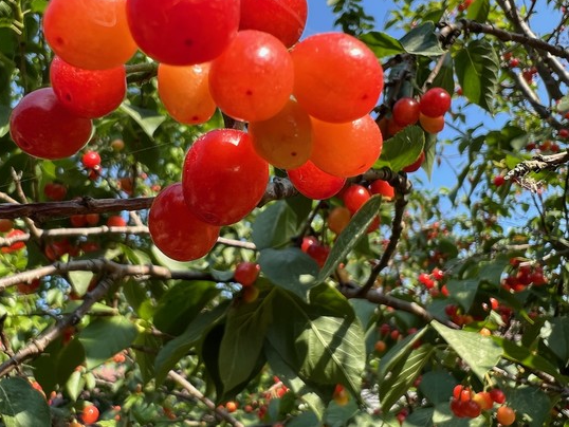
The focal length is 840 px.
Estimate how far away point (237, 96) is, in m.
0.245
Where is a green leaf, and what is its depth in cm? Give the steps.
Position in the image: (318, 338)
Edge pixels: (277, 292), (361, 384)
Span in pixels = sqrt((361 - 277)^2 + (384 - 292)^2) = 125 px
True span: about 6.6 cm
Distance = focal length * true span / span in pixels = 840 * 6.6 / 125 = 44.4 cm
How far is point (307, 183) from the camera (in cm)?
28.8
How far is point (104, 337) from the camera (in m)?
0.473
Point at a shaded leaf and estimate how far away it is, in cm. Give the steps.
Position in the image: (243, 339)
Edge pixels: (224, 391), (264, 292)
Span in pixels = sqrt((264 - 224)^2 + (391 - 292)^2) = 107 px
True span: about 5.7 cm
Distance = focal length * true span / span in pixels = 840 * 5.7 / 107 = 44.7 cm
